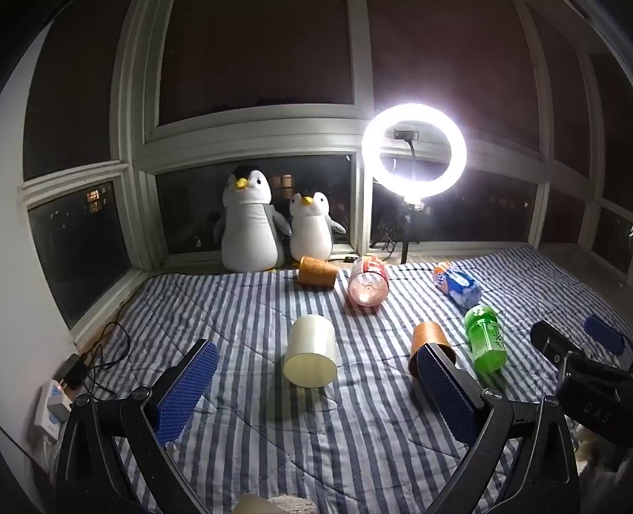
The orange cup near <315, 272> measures 5.8 centimeters across.
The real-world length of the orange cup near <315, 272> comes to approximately 8.4 centimeters.
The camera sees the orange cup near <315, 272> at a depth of 54.5 centimeters.
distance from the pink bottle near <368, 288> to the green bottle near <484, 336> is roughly 25.1 centimeters
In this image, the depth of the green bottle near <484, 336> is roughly 32.1 centimeters.
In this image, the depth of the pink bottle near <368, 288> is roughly 49.0 centimeters.
